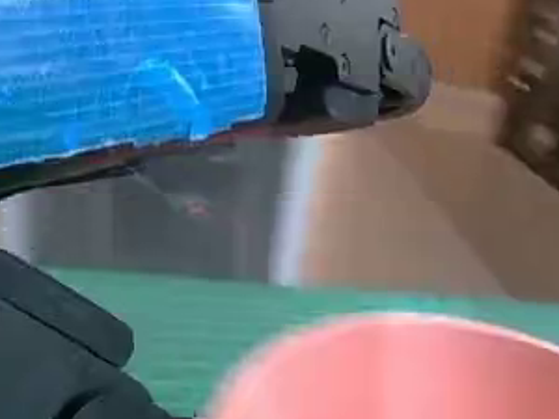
Prompt: How far does the camera sit from the spot at pixel (304, 371)? Answer in a sentence.
Response: The spot at pixel (304, 371) is at a depth of 0.281 m.

Prompt: From the viewpoint of this shot, is the spot at pixel (522, 410) under 0.5 m away? (Y/N)
Response: Y

Prompt: I'd like the distance from the camera to the spot at pixel (505, 82). Answer in a sentence.
Response: In camera coordinates, the spot at pixel (505, 82) has a depth of 3.139 m.

Prompt: Which is further off, the spot at pixel (481, 69) or the spot at pixel (110, 295)? Answer in a sentence.
Response: Between the spot at pixel (481, 69) and the spot at pixel (110, 295), the one lying at greater depth is the spot at pixel (481, 69).

Prompt: What's the distance between the spot at pixel (289, 384) and the spot at pixel (110, 295)? Answer in a sentence.
Response: Measured point to point, the spot at pixel (289, 384) and the spot at pixel (110, 295) are 0.246 m apart.

Prompt: Determine whether the spot at pixel (289, 384) is positioned farther from the camera than the spot at pixel (556, 157). (Y/N)
Response: N

Prompt: Length of the straight line joining the spot at pixel (505, 82) and the spot at pixel (481, 69)? Answer in a sentence.
Response: The real-world distance between the spot at pixel (505, 82) and the spot at pixel (481, 69) is approximately 0.120 m.

